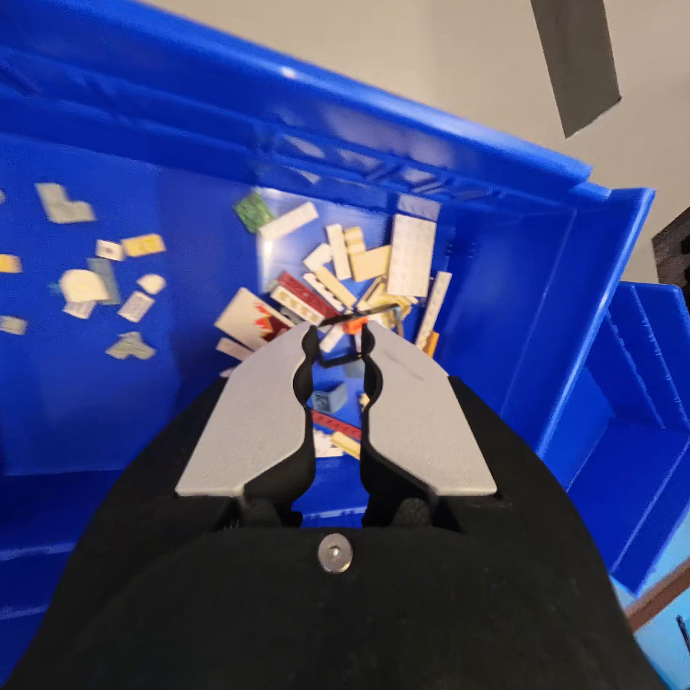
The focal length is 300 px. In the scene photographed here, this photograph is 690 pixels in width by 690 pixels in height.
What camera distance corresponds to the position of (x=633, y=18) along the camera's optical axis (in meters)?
0.194

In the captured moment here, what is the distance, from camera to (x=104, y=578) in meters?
0.050

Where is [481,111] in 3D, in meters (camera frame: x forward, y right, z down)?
(0.187, 0.085, -0.146)

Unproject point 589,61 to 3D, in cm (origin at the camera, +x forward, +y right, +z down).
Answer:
(19.6, 15.8, -18.4)

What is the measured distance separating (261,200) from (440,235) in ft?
0.386

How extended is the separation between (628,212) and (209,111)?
6.15 inches

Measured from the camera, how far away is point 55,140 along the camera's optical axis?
0.429 feet

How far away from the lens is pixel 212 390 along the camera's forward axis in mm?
89

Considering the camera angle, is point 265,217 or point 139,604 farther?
point 265,217

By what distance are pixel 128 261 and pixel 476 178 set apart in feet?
0.563

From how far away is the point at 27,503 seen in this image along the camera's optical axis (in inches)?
6.47

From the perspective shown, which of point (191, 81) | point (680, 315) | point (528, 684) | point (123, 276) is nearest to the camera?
point (528, 684)

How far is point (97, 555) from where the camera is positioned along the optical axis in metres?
0.053

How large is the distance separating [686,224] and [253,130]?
199.0 centimetres

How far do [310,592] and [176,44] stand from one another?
110mm

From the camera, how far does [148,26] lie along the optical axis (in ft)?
0.205

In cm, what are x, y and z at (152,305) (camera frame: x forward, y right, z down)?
(16.8, -10.8, -2.2)

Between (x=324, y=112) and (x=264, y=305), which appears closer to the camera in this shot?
(x=324, y=112)

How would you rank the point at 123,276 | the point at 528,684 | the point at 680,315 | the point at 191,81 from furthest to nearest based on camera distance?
1. the point at 680,315
2. the point at 123,276
3. the point at 191,81
4. the point at 528,684

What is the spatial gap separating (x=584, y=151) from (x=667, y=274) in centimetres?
186.3

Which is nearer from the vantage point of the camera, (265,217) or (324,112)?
(324,112)

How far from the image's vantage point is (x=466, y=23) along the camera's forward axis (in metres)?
0.169

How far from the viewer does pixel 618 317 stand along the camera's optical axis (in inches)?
11.44
